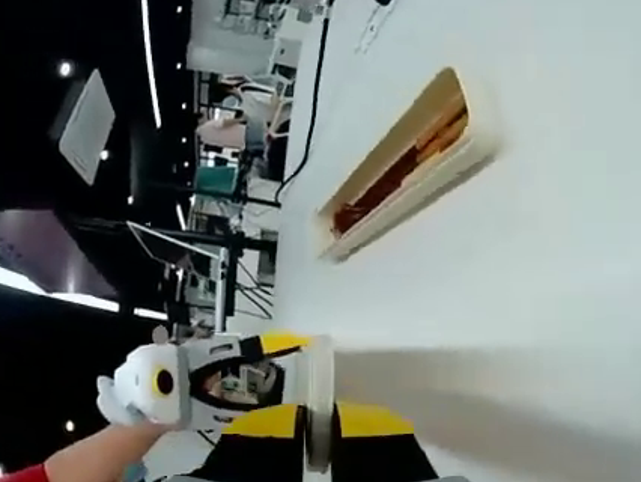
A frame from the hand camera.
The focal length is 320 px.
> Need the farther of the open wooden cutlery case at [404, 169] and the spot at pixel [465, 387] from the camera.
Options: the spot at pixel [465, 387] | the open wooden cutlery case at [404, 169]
the open wooden cutlery case at [404, 169]
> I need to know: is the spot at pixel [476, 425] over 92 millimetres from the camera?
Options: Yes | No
Yes
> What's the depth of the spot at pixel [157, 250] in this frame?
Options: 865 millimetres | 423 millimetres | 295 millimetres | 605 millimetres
865 millimetres
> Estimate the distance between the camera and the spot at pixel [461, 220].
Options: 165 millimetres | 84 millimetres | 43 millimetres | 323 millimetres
165 millimetres
